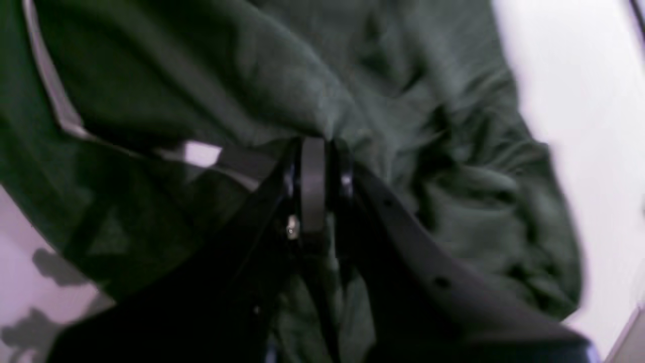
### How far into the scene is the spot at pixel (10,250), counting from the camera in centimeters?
~13.7cm

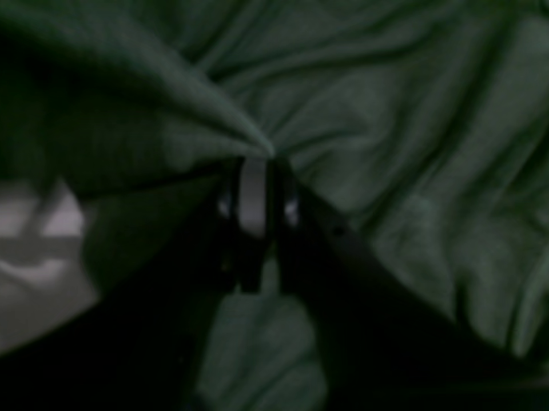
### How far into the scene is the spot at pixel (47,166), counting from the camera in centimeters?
~13.1cm

